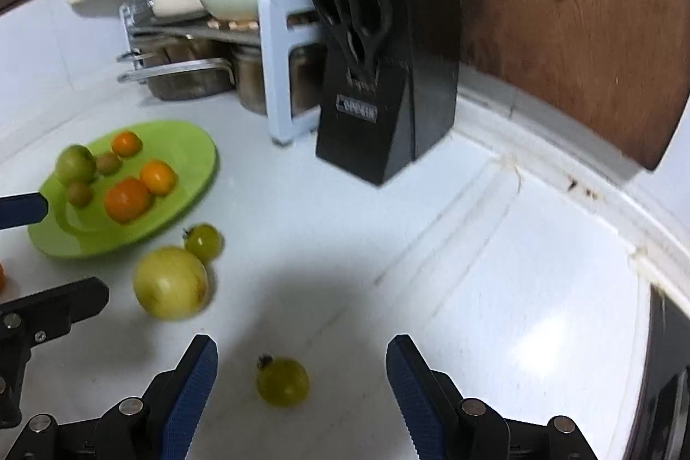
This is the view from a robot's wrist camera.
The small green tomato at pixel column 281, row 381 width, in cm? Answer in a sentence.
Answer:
In reality, the small green tomato at pixel column 281, row 381 is 3.0cm wide.
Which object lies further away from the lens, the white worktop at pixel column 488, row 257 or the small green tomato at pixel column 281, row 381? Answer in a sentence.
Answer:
Of the two, the white worktop at pixel column 488, row 257 and the small green tomato at pixel column 281, row 381, the farther is the white worktop.
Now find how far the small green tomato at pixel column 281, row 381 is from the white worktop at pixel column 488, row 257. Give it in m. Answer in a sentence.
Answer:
Going straight from the white worktop at pixel column 488, row 257 to the small green tomato at pixel column 281, row 381 covers 0.196m.
